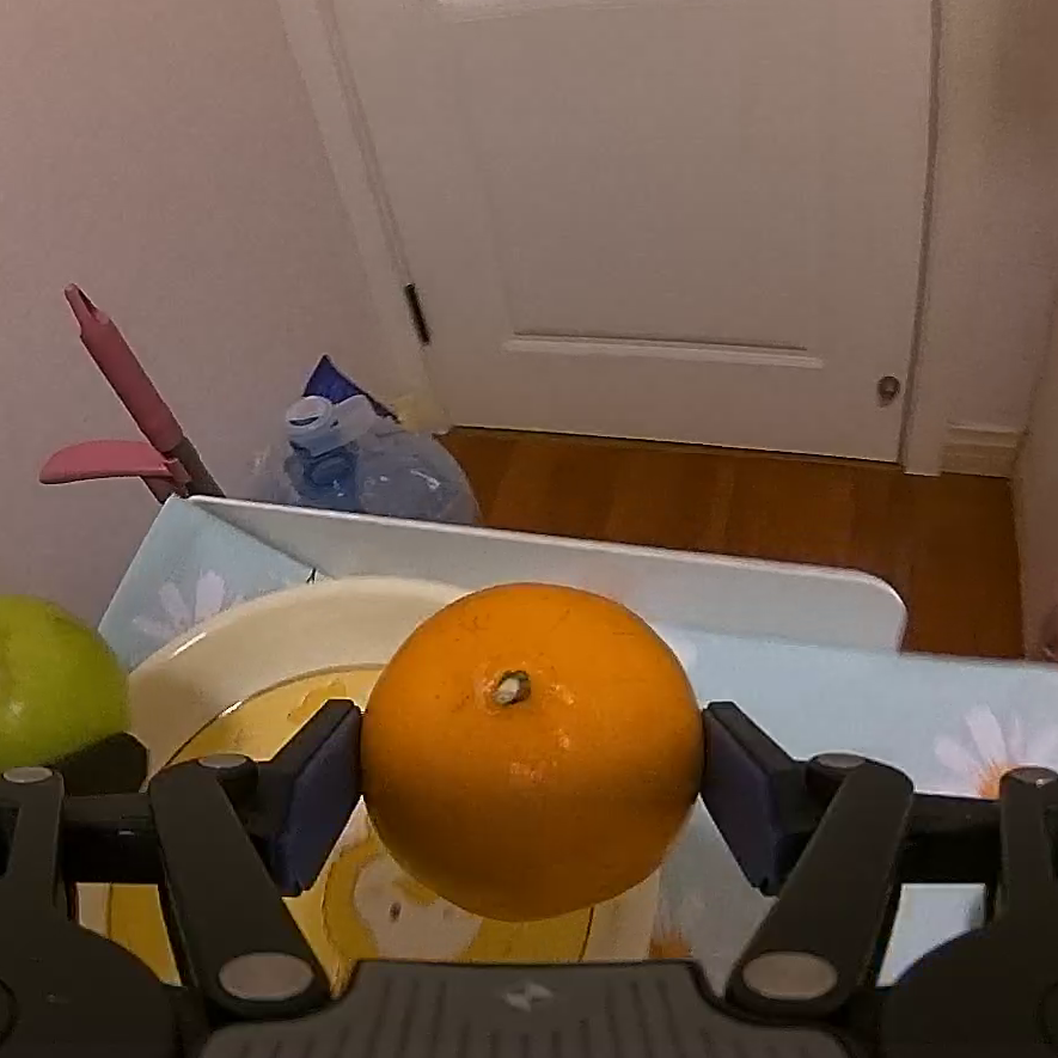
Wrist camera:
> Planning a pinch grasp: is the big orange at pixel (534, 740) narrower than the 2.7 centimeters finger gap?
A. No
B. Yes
A
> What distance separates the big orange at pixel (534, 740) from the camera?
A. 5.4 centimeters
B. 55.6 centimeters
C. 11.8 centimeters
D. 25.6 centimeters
C
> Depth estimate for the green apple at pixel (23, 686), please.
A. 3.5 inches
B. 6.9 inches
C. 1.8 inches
B
